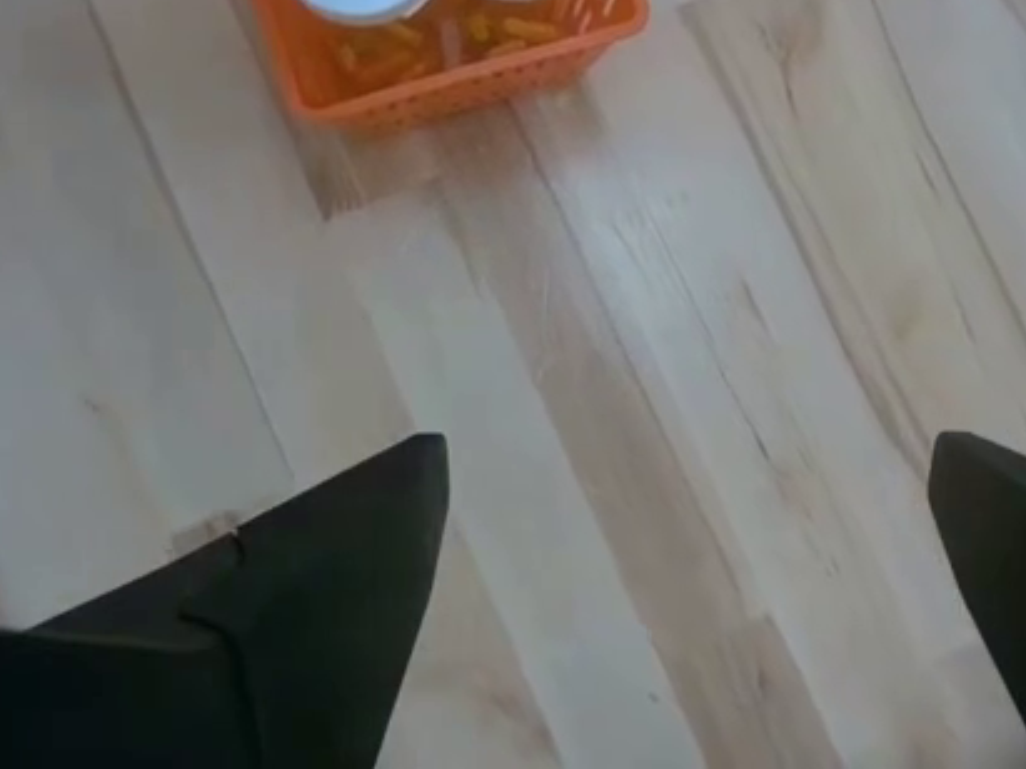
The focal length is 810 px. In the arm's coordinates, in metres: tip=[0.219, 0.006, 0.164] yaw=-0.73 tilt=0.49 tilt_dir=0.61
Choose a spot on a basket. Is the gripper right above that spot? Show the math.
Basket: pixel (438, 43)
Where the gripper would land: (582, 438)
Error right in the picture ≈ -0.053 m
Error up in the picture ≈ 0.135 m
Picture right, in the arm's axes = (cos(yaw), sin(yaw)) = (cos(-0.73), sin(-0.73)) = (0.745, -0.667)
Picture up, in the arm's axes = (-sin(yaw), cos(yaw)) = (0.667, 0.745)
Move = error right × picture right + error up × picture up = -0.053 × (0.745, -0.667) + 0.135 × (0.667, 0.745) = (0.051, 0.136) m
Goal = tip + move = (0.219, 0.006) + (0.051, 0.136) = (0.270, 0.142) m
Length of the move = √(0.051² + 0.136²) = 0.145 m
Lined up (within 0.02 m)? 0.145 ≥ 0.02, so no
